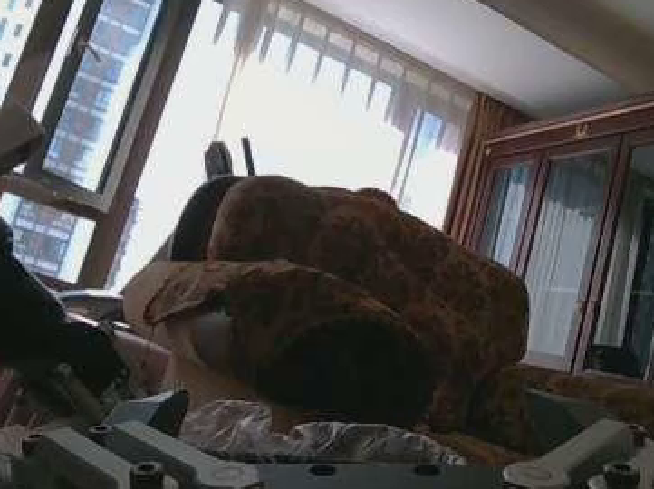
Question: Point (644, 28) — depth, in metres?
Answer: approximately 3.267 m

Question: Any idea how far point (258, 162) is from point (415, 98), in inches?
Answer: approximately 38.8 in

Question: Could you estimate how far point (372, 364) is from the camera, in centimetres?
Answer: approximately 108.0 cm

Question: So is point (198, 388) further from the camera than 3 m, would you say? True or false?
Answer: false

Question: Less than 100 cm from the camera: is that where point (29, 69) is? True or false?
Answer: false

